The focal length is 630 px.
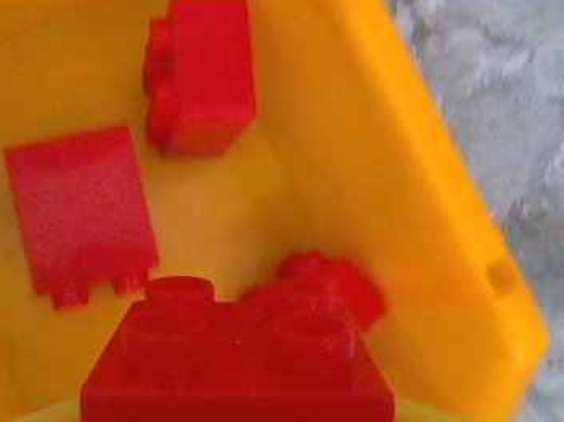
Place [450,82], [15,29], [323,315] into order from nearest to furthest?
[323,315]
[15,29]
[450,82]

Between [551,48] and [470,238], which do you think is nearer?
[470,238]

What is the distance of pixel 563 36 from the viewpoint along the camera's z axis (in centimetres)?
24.1

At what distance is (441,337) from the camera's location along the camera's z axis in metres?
0.156

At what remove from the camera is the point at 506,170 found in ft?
0.750

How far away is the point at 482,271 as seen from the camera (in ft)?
0.436

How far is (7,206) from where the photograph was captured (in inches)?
6.95

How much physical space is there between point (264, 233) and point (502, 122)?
9.7cm

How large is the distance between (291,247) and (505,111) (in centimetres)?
9.5

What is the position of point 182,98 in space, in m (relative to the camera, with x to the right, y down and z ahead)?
(-0.024, -0.027, 0.151)

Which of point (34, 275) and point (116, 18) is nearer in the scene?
point (34, 275)

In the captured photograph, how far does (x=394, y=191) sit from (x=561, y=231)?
11.4cm

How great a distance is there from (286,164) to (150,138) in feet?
0.142

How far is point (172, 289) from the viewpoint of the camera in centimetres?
7.4

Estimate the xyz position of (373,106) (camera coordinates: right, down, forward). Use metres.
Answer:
(0.019, -0.023, 0.138)

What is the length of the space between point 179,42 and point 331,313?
107mm

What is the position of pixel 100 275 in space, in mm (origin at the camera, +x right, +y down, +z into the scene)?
(-45, 16, 152)

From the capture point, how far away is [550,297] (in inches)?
8.98

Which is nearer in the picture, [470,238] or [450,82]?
[470,238]

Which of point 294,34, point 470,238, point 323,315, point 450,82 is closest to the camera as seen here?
point 323,315

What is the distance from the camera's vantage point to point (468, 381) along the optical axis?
153mm

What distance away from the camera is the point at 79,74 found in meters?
0.186

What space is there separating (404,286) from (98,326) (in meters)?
0.087
